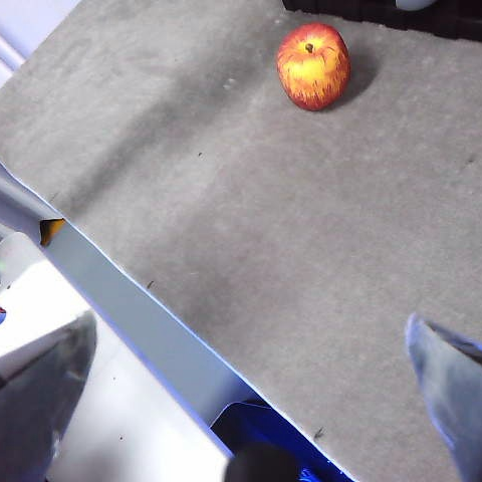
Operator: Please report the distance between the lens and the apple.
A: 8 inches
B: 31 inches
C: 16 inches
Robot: C
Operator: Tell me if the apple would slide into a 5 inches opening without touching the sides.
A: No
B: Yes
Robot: B
